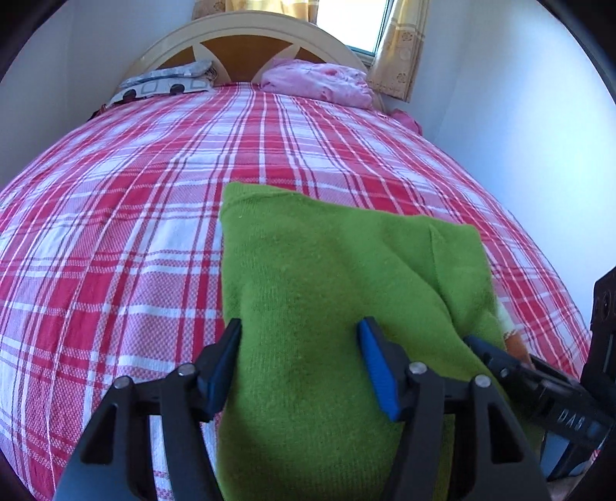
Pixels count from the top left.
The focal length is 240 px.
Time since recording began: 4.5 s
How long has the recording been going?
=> The recording has been going for 4.5 seconds.
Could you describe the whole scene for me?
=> A bed with a red and white plaid cover fills most of the view, with pillows resting near a curved headboard. A piece of green fabric is in the foreground near black gripper fingers. Behind the headboard there is a window with patterned curtains and pale walls on either side.
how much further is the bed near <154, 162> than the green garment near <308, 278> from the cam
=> The bed near <154, 162> sits 133 mm further back.
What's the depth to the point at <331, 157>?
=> The depth is 330 mm.
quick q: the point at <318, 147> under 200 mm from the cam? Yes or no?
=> no
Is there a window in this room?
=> Yes, behind the headboard.
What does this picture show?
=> It shows black robotic grippers at a piece of green cloth on a bed in a bedroom.
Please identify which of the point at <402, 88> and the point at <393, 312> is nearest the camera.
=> The closer one is the point at <393, 312>.
